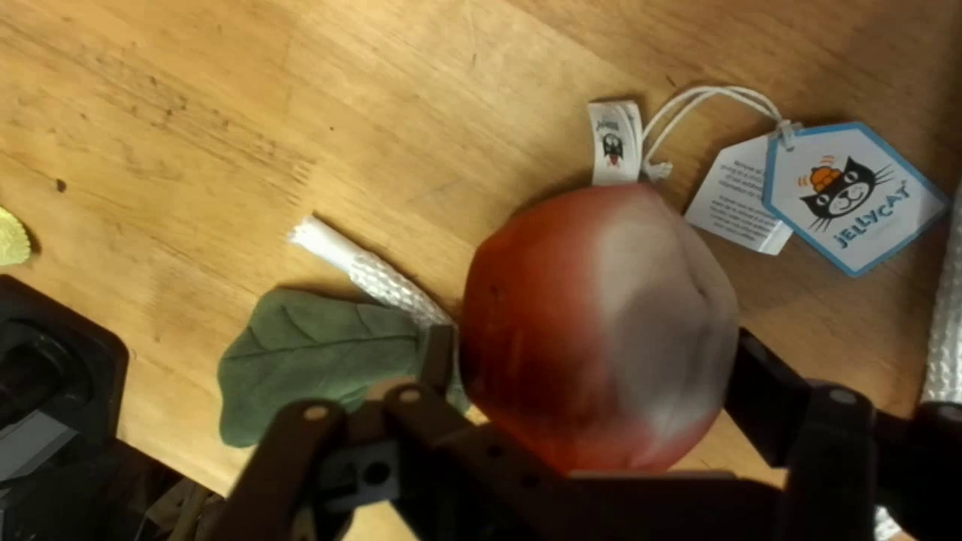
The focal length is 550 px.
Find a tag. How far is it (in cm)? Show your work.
Position in the image: (850, 194)
Edge pixels: (793, 146), (904, 244)
Span in pixels = √((904 - 793)² + (244 - 146)²) = 148 px
True span ≈ 4.4 cm
Distance from the camera = focal length × true span / span in pixels = 550 × 4.4 / 148 = 16.4 cm
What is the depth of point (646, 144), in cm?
16.8
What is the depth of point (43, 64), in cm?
20.8
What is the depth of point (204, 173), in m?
0.213
